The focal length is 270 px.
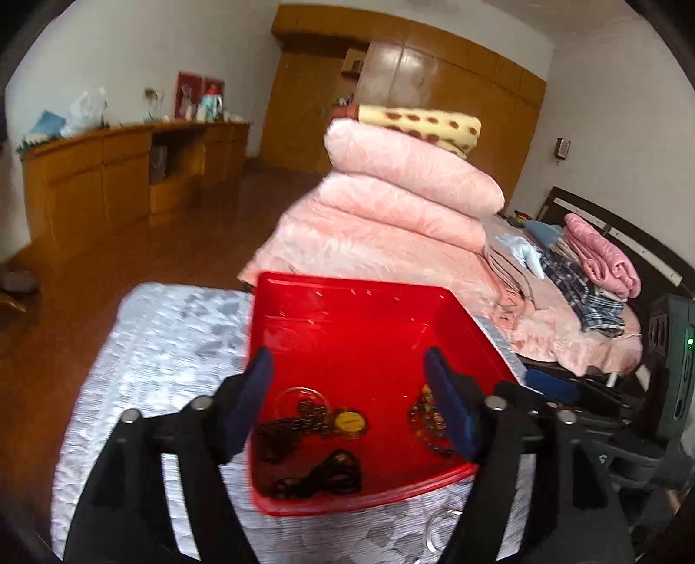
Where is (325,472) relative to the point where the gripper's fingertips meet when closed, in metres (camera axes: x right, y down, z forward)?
(-0.019, 0.113, 0.043)

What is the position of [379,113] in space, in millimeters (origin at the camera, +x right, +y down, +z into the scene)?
(103, -591, 775)

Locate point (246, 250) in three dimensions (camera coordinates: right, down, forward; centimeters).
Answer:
(-57.3, -19.7, 140.8)

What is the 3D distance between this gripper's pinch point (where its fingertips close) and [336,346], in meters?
0.180

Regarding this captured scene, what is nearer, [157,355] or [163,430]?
[163,430]

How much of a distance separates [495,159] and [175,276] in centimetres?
355.5

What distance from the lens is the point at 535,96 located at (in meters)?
2.202

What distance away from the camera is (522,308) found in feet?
2.442

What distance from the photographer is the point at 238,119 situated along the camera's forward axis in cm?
205.9

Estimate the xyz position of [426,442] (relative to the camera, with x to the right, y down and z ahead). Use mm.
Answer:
(74, 151, 218)

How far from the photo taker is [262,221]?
1.778m

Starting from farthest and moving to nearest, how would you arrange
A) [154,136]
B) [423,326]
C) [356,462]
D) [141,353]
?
[154,136], [423,326], [141,353], [356,462]

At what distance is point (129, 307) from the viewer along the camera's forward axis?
0.254 metres

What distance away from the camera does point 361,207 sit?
0.861 m

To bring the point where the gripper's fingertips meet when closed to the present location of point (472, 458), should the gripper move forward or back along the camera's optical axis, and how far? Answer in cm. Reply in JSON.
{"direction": "back", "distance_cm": 6.6}

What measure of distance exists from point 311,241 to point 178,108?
7.128 feet

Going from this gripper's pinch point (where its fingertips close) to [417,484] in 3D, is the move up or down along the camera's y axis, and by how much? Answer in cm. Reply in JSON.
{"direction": "down", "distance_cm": 9.3}

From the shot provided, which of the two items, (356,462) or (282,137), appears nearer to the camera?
(356,462)

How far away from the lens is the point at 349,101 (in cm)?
290.2

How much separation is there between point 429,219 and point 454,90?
9.345ft

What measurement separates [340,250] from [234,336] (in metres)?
0.475

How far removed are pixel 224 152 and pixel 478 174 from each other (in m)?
2.156

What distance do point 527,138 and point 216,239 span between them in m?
3.696

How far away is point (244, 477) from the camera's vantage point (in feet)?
0.508

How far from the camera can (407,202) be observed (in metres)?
0.846

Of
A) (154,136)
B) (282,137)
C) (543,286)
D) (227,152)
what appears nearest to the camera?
(543,286)

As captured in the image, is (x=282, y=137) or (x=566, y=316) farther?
(x=282, y=137)
